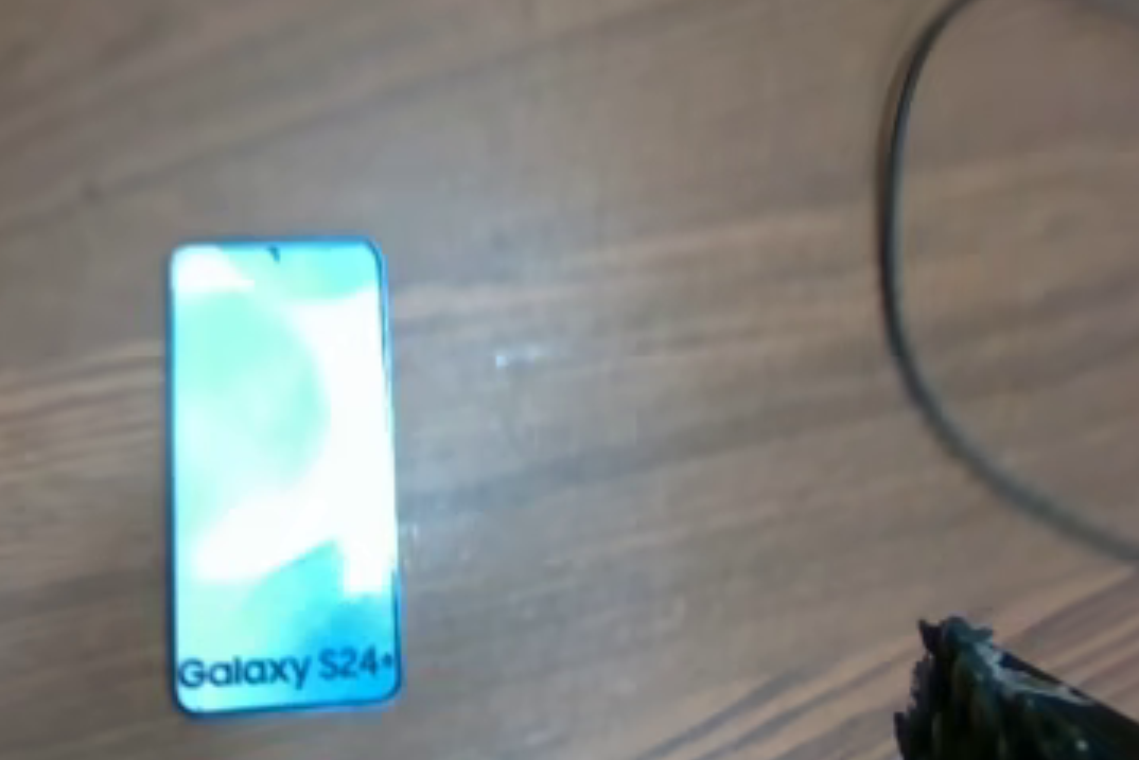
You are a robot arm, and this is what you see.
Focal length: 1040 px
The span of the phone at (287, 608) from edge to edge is 7.4 centimeters.
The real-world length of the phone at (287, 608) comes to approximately 15.8 centimeters.
